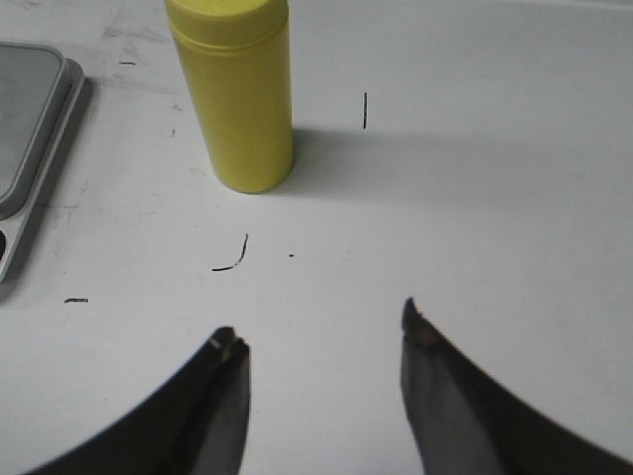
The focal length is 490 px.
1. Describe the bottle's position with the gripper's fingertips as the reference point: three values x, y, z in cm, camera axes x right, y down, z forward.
(-4.3, -12.2, 12.3)
